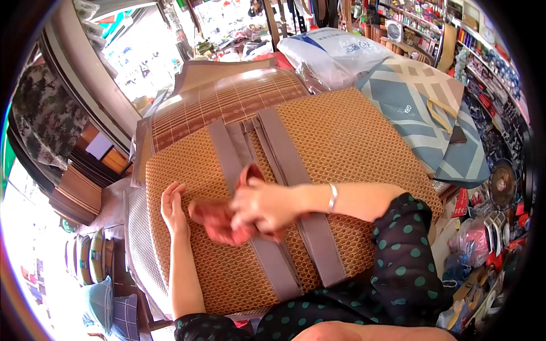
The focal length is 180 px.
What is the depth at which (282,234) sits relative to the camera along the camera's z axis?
0.335 m

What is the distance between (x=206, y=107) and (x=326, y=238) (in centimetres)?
54.6

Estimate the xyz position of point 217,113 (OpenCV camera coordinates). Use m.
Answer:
(-0.169, -0.199, 0.550)

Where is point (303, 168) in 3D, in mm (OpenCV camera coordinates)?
(81, -9, 390)

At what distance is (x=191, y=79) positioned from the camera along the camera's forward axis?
2.370ft

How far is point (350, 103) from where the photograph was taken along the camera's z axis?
1.541 feet

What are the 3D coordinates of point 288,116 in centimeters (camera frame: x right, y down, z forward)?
(5.8, -15.6, 47.3)

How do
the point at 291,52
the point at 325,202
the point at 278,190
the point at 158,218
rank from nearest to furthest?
1. the point at 325,202
2. the point at 278,190
3. the point at 158,218
4. the point at 291,52

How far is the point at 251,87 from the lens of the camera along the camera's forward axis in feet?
1.892

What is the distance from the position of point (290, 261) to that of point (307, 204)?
123mm

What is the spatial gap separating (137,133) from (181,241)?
0.483 meters

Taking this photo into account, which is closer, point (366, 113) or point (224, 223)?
point (224, 223)

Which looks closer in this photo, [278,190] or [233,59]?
[278,190]

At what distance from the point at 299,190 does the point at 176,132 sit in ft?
1.507

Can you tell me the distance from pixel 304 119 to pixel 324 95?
0.419ft

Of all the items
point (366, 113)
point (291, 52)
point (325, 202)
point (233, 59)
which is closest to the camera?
point (325, 202)

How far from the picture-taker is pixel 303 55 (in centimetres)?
57.1

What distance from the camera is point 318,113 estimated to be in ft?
1.541

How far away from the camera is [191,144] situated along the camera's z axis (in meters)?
0.474

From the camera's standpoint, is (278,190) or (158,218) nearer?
(278,190)

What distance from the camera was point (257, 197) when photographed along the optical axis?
12.93 inches

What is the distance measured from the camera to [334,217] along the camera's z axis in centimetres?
33.4

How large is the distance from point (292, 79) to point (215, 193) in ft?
1.616
